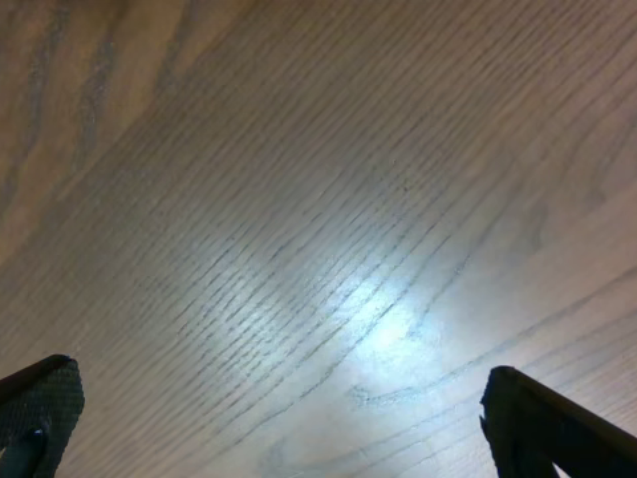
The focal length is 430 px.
farther object (the point at [76, 28] | the point at [556, 328]) = the point at [556, 328]
the point at [267, 373] distance from viewpoint = 24 cm
the point at [76, 28] distance from the point at [477, 373] = 26 cm
farther of the point at [477, 373] and the point at [474, 174] = the point at [477, 373]
lens-to-point at [592, 163] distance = 21 cm
the point at [236, 393] distance from lens = 24 cm
straight-line distance the point at [267, 373] to the point at [474, 174] = 15 cm
